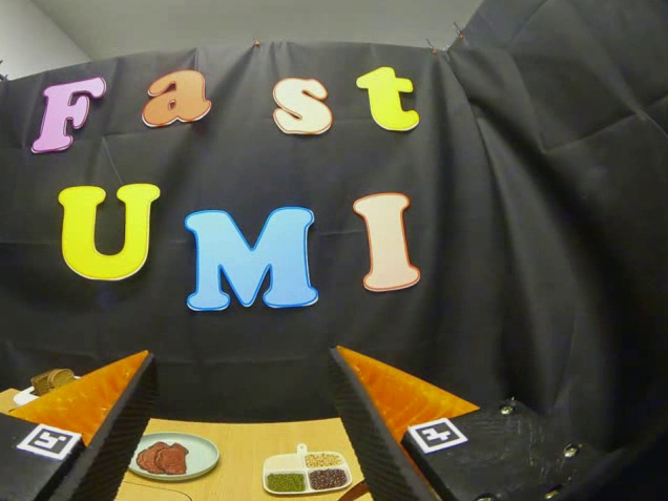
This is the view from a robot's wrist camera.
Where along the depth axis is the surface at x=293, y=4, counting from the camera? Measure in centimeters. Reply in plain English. The surface at x=293, y=4 has a depth from the camera of 167.8 centimeters.
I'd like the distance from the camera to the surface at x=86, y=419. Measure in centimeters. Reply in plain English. Measured from the camera, the surface at x=86, y=419 is 7.3 centimeters away.
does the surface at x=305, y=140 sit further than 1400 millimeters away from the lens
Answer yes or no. no
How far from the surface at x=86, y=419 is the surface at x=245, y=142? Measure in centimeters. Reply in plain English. The actual distance between the surface at x=245, y=142 and the surface at x=86, y=419 is close to 98.3 centimeters.
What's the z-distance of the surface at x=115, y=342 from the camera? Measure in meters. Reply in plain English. Looking through the camera, the surface at x=115, y=342 is about 0.769 meters away.
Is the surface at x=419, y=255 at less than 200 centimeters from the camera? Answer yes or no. yes
